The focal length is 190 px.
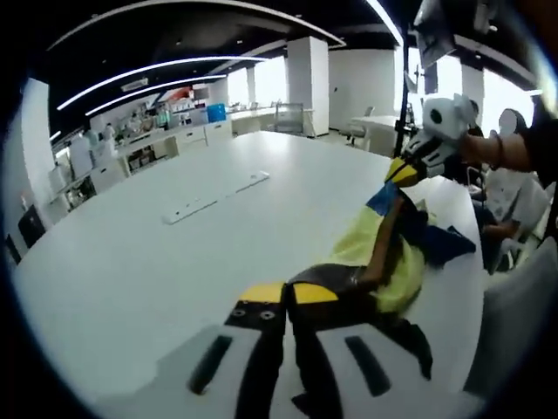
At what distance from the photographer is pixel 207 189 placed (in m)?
0.47

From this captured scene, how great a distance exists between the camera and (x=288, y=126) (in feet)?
8.95

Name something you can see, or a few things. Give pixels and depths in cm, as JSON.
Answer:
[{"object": "white table", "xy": [175, 253], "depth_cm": 27.6}]

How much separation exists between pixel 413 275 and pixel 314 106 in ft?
14.61

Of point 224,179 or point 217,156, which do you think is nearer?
point 224,179

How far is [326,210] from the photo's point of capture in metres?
0.36

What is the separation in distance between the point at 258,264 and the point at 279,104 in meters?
3.02

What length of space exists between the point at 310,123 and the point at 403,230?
3.98m

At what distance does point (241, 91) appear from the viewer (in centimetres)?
560.3

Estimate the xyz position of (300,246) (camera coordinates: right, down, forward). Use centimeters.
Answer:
(2.2, 6.1, 28.7)

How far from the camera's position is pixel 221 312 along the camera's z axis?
7.61 inches

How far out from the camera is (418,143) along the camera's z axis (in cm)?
23.4

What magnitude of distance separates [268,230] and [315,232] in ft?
0.27

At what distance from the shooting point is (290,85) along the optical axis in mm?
3966

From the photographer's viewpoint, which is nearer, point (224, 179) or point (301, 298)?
point (301, 298)

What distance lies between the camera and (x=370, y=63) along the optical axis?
325.9 centimetres

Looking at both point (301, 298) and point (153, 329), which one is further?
point (153, 329)

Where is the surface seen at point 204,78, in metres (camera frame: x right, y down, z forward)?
(-3.015, -4.762, 5.112)
